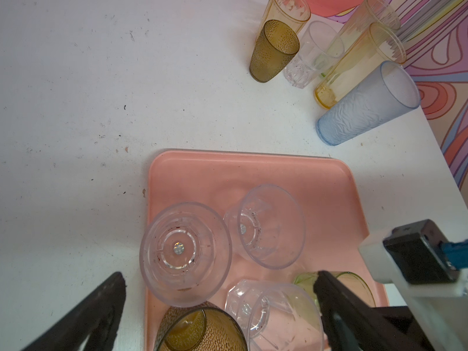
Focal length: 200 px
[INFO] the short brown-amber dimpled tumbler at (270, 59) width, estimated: 2.6 inches.
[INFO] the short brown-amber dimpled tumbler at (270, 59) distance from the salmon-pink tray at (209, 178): 8.8 inches.
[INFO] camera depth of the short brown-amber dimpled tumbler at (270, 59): 13.5 inches.
